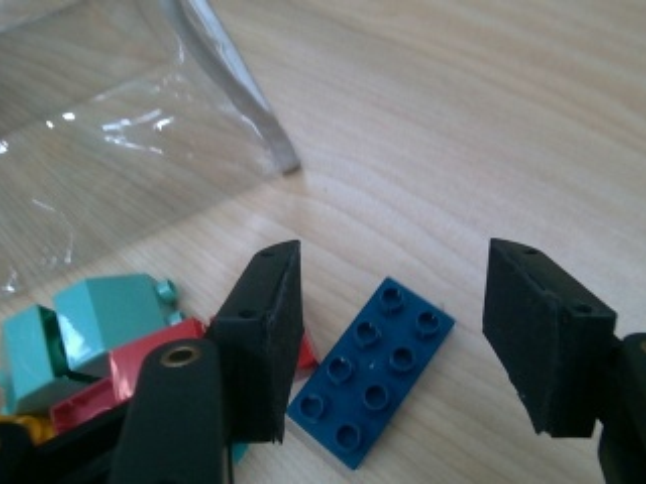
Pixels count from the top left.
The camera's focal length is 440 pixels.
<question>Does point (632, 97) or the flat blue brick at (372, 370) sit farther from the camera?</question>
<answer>point (632, 97)</answer>
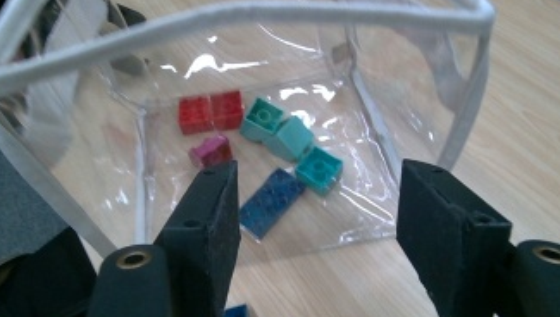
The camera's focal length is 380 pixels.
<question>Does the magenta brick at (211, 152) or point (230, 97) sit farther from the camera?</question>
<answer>point (230, 97)</answer>
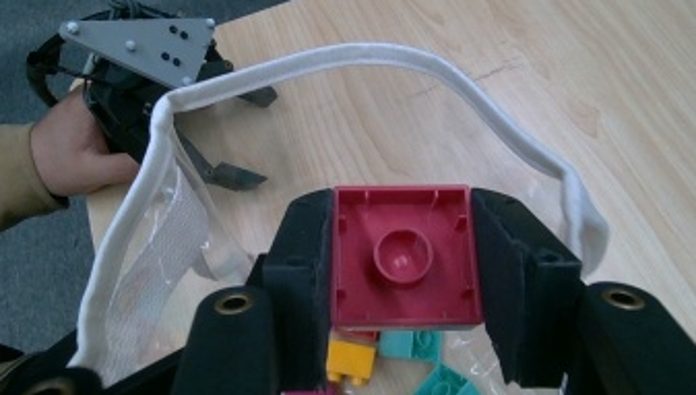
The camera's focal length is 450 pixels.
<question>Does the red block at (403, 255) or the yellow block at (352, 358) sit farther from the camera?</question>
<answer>yellow block</answer>
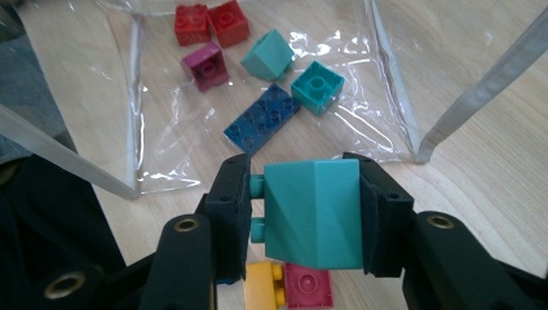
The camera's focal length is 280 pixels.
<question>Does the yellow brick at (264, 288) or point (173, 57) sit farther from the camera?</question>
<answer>point (173, 57)</answer>
